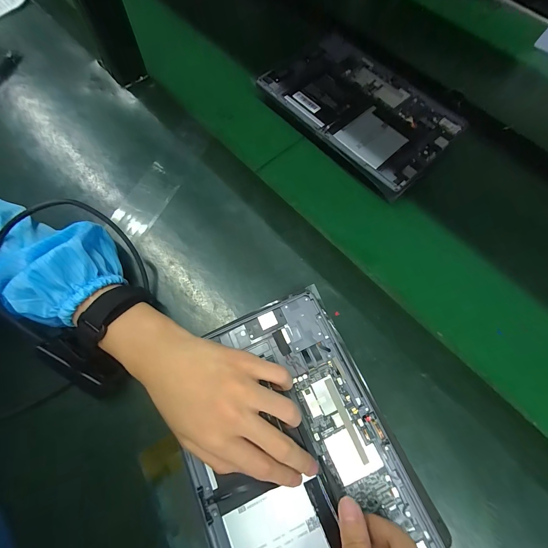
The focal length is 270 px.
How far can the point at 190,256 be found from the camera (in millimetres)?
318

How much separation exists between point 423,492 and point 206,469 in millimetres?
188

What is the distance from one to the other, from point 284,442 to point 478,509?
0.615 feet

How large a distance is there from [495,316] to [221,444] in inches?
13.15

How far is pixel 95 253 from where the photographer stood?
0.261 m

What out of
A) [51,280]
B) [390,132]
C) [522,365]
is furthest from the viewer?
[390,132]

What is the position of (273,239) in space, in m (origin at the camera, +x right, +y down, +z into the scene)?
(0.000, -0.040, 0.325)

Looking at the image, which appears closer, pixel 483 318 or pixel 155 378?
pixel 155 378

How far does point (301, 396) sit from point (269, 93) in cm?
39.5

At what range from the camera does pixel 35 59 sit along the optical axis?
0.465 m

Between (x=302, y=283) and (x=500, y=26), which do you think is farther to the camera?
(x=500, y=26)

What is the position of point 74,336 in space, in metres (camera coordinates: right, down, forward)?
(-0.172, 0.054, 0.236)

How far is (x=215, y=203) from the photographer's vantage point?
344 millimetres

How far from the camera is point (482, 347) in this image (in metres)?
0.307

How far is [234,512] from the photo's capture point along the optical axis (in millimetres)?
226

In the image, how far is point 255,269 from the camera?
312 millimetres

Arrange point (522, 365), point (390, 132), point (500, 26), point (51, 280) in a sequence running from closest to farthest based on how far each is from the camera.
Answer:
point (51, 280) < point (522, 365) < point (390, 132) < point (500, 26)

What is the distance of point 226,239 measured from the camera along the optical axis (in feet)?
1.067

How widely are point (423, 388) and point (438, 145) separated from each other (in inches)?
12.33

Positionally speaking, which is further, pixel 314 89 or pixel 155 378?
pixel 314 89

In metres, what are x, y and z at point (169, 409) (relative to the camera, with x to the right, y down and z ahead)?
(-0.081, 0.105, 0.213)

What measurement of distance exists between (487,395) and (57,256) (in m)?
0.413

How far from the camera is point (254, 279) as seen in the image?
0.307 metres
